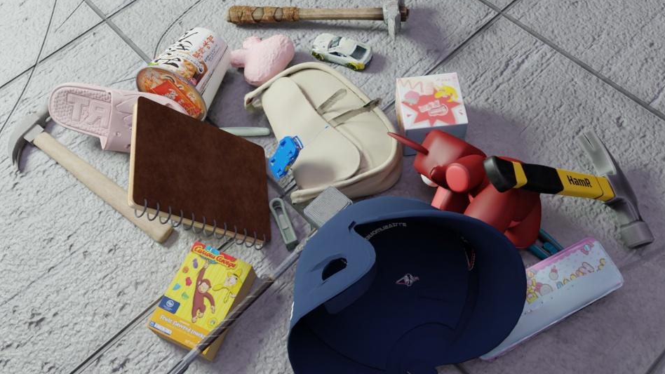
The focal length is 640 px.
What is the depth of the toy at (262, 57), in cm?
107.0
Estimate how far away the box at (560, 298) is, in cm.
81.9
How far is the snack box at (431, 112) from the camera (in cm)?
96.6
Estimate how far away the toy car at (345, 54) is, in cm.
107.7
